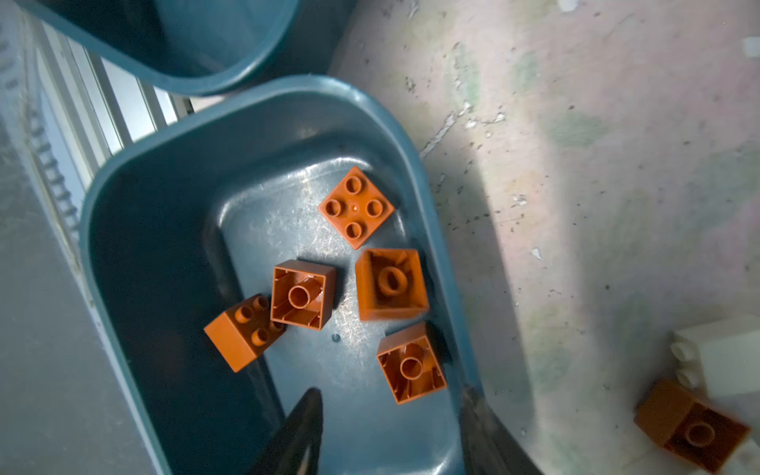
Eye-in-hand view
Operator: gripper has to go left to reach the brown-orange lego at [354, 206]? (Y/N)
Robot: Y
Operator: Tell me how to nudge the arm so it's aiming right at the orange brick at [392, 291]. I need it in centimetres.
Robot: Right 0.5 cm and up 0.8 cm
Operator: Using the camera on my hand, how far up or down is the brown-orange lego at [354, 206] from where I point (centimetres)?
Robot: Up 4.0 cm
